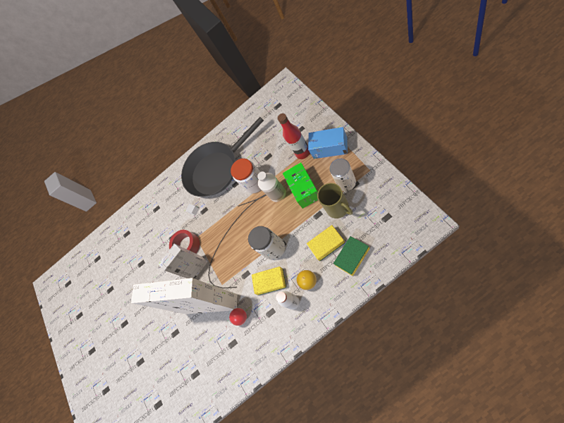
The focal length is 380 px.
Determine whether the sponge located at (351, 256) is located at a distance greater than 3 m from the camera.
A: Yes
B: No
=> B
What is the distance between the can located at (342, 174) and the box located at (182, 262), measured point to point?
A: 1.1 m
B: 0.2 m
C: 0.3 m
D: 0.6 m
=> D
distance from the sponge located at (351, 256) to pixel (245, 174)?
A: 0.7 m
B: 0.5 m
C: 0.3 m
=> B
